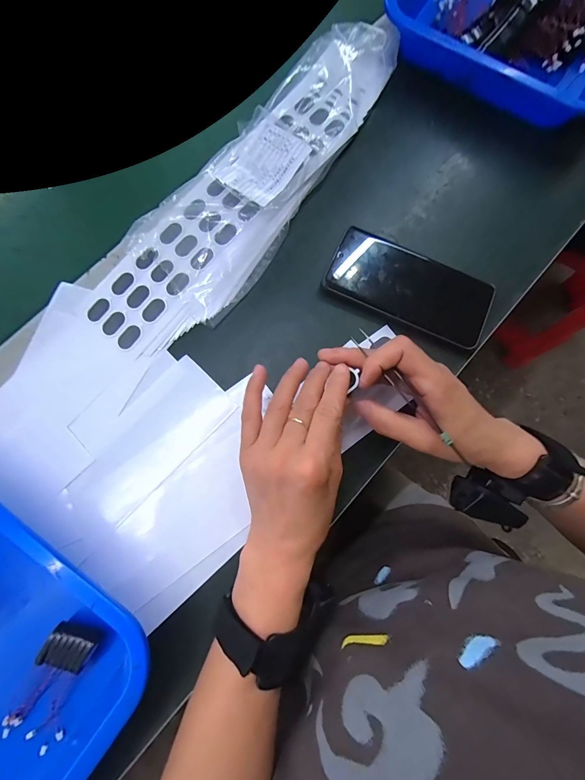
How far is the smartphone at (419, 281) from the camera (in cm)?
32.4
